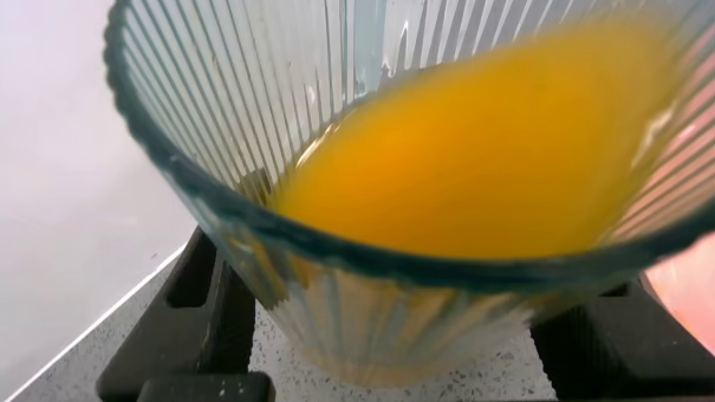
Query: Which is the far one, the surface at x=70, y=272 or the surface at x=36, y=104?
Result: the surface at x=70, y=272
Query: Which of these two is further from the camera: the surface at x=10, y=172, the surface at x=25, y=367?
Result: the surface at x=25, y=367
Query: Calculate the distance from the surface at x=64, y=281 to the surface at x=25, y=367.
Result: 10.1 centimeters
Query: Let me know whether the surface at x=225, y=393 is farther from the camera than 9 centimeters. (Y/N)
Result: N
